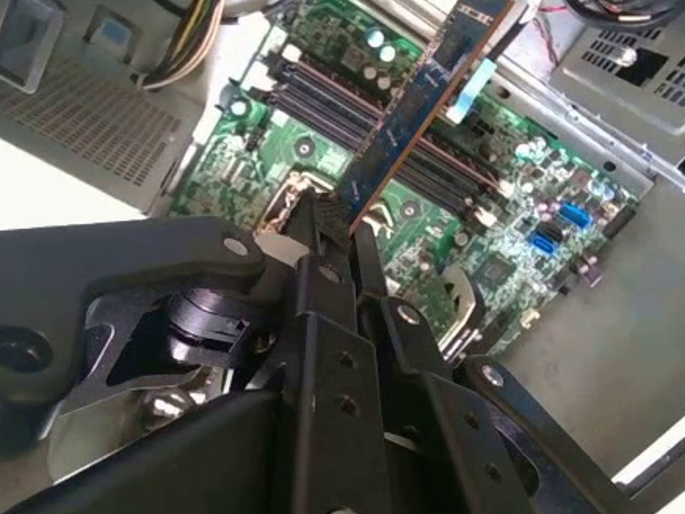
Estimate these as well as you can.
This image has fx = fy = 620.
I want to know how far point <254, 196> is from the camera. Measure in inches. Reply in plain English. -> The camera is separated from point <254, 196> by 14.6 in.
I want to know how far the green motherboard near <519, 223> is from the camera. Measure in inches. Reply in plain English. -> The camera is separated from the green motherboard near <519, 223> by 15.3 in.
I want to know how far the ram near <430, 97> is from the camera. Measure in inches. Reply in plain English. -> The camera is separated from the ram near <430, 97> by 5.8 in.
I want to know how far point <634, 411> is from the camera. Measure in inches. Reply in plain English. -> The camera is separated from point <634, 411> by 12.7 in.
I want to know how far point <262, 347> is from the camera. Measure in inches. Reply in plain English. -> The camera is separated from point <262, 347> by 4.5 in.
